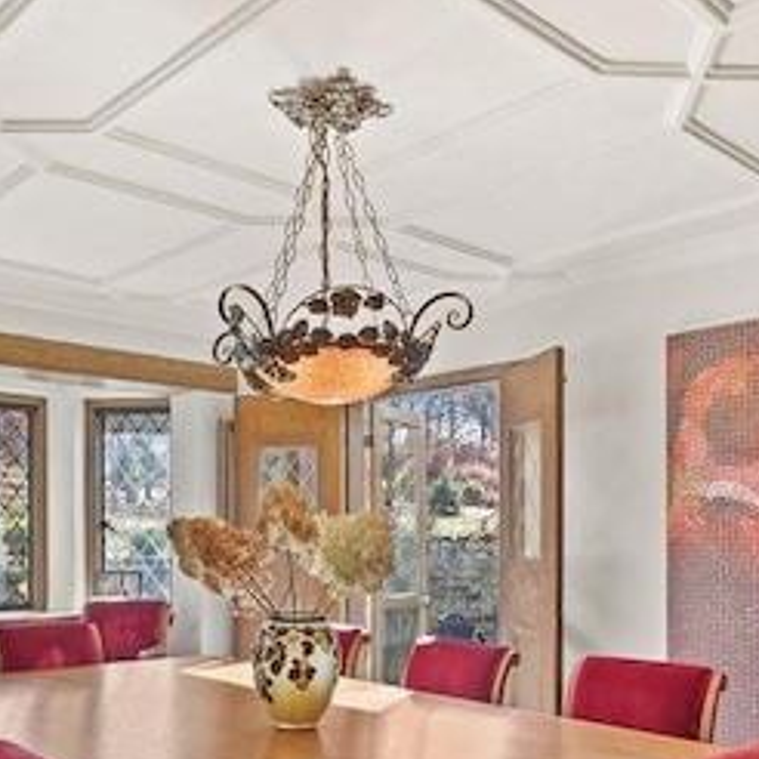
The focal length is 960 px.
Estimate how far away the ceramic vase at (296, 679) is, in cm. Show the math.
Opposite edges: (295, 617), (295, 729)
Physical size ≈ 29.1 cm
Apparent size = 729 − 617 = 112 px
Depth = focal length × physical size ÷ apparent size = 960 × 29.1 ÷ 112 = 249.4 cm
